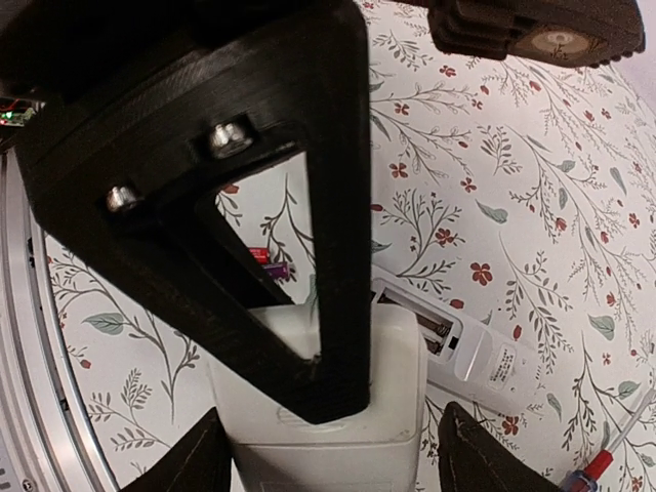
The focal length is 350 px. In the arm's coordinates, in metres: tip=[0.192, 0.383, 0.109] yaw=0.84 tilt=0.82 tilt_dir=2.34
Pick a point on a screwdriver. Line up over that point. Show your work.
Screwdriver: at (590, 474)
Going straight down, the gripper lands at: (334, 423)
Gap right in the picture ≈ 0.181 m
Gap up in the picture ≈ -0.077 m
Picture right, in the arm's axes = (cos(yaw), sin(yaw)) = (cos(0.84), sin(0.84)) = (0.667, 0.745)
Picture up, in the arm's axes = (-sin(yaw), cos(yaw)) = (-0.745, 0.667)
Move = gap right × picture right + gap up × picture up = 0.181 × (0.667, 0.745) + (-0.077) × (-0.745, 0.667) = (0.178, 0.083) m
New position = tip + move = (0.192, 0.383) + (0.178, 0.083) = (0.370, 0.466) m
Distance to move = √(0.178² + 0.083²) = 0.196 m
Lined up to begin with (within 0.02 m)? 0.196 ≥ 0.02, so no
